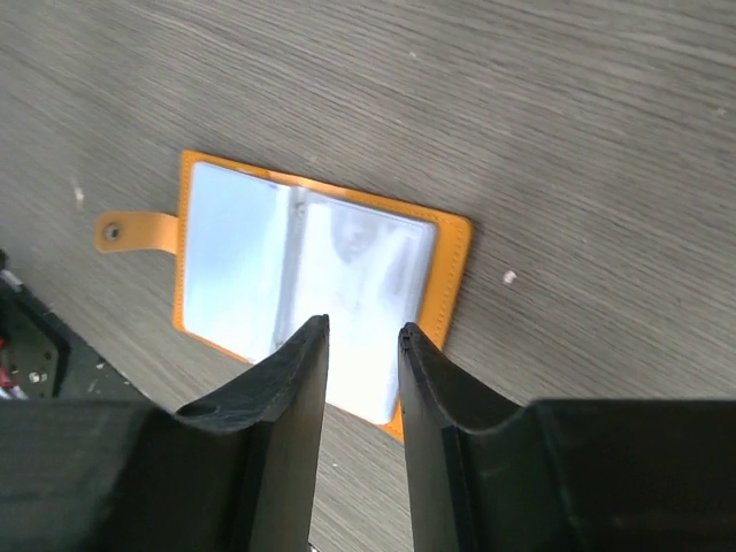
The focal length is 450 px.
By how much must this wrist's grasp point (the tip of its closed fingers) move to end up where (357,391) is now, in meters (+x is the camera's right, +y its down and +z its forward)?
(-0.003, 0.035, 0.058)

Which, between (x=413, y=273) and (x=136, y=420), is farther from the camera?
(x=413, y=273)

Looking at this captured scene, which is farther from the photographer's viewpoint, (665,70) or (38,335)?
(38,335)

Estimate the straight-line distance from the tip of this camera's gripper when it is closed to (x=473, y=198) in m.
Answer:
0.07

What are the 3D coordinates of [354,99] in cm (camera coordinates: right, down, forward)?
(-0.6, -7.6, 19.3)

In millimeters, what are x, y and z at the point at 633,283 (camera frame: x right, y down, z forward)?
(92, 3, 157)

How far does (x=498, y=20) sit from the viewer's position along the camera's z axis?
6.35 inches

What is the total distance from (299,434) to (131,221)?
7.75 inches

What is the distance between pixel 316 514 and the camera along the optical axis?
246mm

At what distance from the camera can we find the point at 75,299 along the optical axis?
1.039 feet

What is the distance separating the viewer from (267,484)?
0.199ft

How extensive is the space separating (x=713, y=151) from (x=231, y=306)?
0.695 feet

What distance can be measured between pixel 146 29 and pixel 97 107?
0.203 ft

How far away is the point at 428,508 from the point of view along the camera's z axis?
70mm

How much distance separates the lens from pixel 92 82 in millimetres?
268

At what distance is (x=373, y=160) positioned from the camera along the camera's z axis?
0.19 metres

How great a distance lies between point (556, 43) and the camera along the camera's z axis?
0.15m

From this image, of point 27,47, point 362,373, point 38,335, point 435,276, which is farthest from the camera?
point 38,335

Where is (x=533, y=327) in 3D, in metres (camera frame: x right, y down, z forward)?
(0.064, 0.020, 0.175)

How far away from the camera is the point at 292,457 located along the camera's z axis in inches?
3.12

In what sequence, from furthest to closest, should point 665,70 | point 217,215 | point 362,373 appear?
1. point 217,215
2. point 362,373
3. point 665,70

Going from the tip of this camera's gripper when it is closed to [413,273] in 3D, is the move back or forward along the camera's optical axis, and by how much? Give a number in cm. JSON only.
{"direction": "forward", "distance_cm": 3.6}

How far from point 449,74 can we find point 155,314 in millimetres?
220

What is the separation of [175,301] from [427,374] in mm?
207

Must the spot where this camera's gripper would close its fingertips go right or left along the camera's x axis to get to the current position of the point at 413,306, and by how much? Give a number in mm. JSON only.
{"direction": "right", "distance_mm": 21}

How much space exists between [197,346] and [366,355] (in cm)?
11.9

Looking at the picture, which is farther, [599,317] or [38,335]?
[38,335]
